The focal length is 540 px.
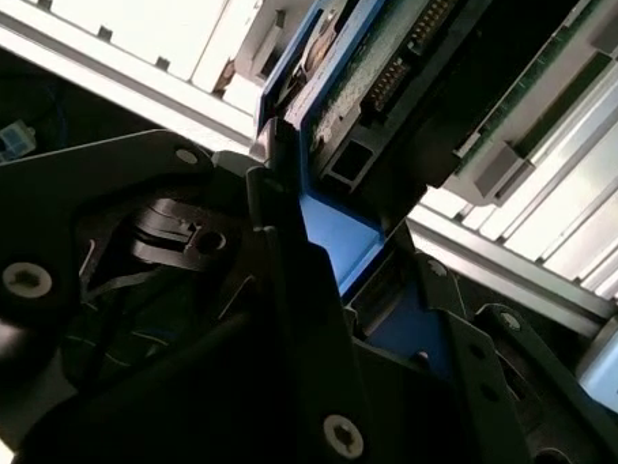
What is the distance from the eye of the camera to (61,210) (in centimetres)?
8.0

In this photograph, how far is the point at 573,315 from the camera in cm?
46.4

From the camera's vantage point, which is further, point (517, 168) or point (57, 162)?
point (517, 168)

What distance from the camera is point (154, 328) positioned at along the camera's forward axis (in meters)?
1.51

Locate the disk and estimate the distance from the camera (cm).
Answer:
[425,41], 11.7 cm

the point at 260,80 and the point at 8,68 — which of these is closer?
the point at 260,80

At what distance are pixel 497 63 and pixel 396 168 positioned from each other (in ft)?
0.10

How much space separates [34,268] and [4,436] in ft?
0.07

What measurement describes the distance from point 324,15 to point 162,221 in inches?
4.94

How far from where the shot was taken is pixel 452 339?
0.10m

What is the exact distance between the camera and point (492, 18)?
4.35 inches

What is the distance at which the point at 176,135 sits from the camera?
0.11 meters

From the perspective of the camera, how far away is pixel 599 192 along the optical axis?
15.75 inches

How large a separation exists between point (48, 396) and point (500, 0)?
0.351 feet

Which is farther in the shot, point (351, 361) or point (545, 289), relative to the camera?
point (545, 289)

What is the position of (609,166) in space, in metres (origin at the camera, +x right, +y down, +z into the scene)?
(0.210, -0.046, 0.388)

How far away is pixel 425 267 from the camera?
12.9cm

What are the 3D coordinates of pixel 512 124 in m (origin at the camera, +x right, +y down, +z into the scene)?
(0.133, -0.071, 0.360)
